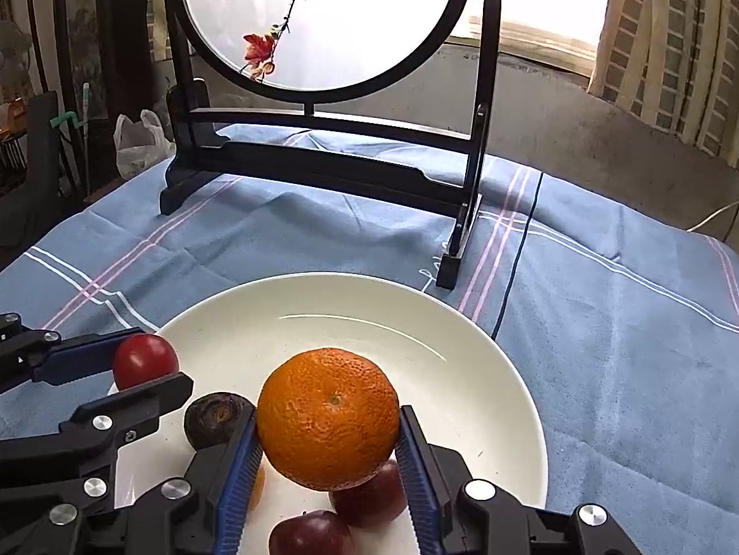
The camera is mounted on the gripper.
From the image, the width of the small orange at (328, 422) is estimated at four centimetres.
